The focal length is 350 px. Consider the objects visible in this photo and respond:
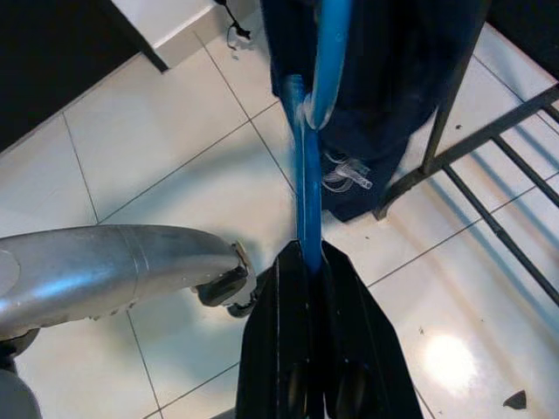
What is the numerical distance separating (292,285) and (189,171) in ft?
3.269

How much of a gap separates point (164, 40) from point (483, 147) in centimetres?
94.5

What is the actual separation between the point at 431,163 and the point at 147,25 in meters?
0.889

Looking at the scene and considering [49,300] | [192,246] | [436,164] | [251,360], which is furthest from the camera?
[436,164]

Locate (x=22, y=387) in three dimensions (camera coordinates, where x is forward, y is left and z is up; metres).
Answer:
(0.272, 0.195, -0.141)

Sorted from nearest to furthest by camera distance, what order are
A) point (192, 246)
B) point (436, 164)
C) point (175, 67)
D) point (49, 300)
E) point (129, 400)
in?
1. point (49, 300)
2. point (192, 246)
3. point (436, 164)
4. point (129, 400)
5. point (175, 67)

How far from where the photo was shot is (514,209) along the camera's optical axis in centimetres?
74.9

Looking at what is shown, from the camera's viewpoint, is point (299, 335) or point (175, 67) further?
point (175, 67)

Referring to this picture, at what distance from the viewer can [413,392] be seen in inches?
2.52

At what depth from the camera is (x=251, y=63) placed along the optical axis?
3.488 feet

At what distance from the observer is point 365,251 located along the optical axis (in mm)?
817

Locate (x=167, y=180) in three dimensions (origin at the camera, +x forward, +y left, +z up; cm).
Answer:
(105.0, 32.7, 7.0)

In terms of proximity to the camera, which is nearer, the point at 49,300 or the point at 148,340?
the point at 49,300

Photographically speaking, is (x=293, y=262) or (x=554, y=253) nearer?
(x=293, y=262)

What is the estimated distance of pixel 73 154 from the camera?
1.184m

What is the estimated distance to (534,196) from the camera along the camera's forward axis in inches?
29.32

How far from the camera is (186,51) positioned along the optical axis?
45.19 inches

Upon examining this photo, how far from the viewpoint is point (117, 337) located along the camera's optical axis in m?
0.945

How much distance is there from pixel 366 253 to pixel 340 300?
771 millimetres

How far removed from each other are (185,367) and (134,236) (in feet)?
2.053

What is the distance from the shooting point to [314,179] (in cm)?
8.9

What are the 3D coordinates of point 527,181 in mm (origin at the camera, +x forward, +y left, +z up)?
(755, -539, 49)

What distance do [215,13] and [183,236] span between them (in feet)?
2.945
